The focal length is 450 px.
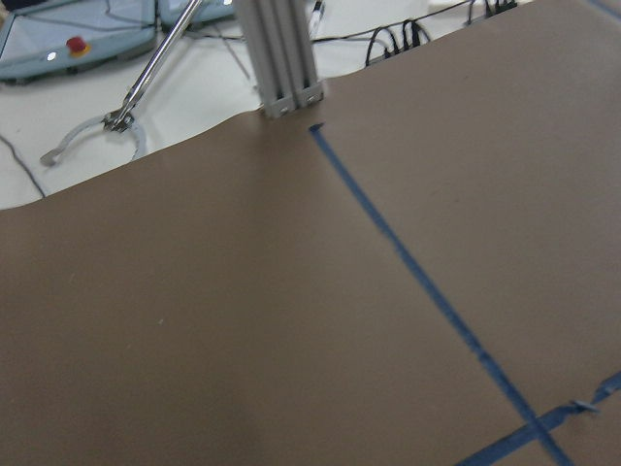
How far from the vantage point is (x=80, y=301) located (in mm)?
412

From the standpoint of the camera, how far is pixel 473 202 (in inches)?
16.57

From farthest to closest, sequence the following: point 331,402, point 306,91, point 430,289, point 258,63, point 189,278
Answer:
point 306,91 → point 258,63 → point 189,278 → point 430,289 → point 331,402

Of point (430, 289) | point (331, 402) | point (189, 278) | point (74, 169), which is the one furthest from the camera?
point (74, 169)

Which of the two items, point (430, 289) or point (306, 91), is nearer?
point (430, 289)

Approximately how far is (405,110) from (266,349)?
0.302 meters

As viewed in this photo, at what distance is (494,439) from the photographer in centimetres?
30.9

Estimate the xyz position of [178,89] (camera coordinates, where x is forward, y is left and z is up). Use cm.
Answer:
(74.3, 21.9, 24.0)

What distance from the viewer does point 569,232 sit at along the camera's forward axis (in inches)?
15.41

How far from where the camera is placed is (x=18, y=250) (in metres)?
0.454

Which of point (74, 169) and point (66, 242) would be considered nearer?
point (66, 242)

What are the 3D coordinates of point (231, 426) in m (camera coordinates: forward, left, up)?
(0.335, 0.059, -0.142)

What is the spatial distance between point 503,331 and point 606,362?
2.87 inches

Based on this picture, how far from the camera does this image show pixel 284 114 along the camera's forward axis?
1.686ft

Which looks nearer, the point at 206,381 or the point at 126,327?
the point at 206,381

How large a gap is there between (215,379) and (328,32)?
60.7cm

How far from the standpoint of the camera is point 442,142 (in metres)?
0.468

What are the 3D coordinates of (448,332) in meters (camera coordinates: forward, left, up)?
(0.355, -0.108, -0.076)

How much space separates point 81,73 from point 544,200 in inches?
31.49

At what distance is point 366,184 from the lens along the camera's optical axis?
44.8 cm

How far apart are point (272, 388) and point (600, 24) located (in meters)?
0.572

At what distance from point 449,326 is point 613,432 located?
0.125 metres

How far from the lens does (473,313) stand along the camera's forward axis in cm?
36.1
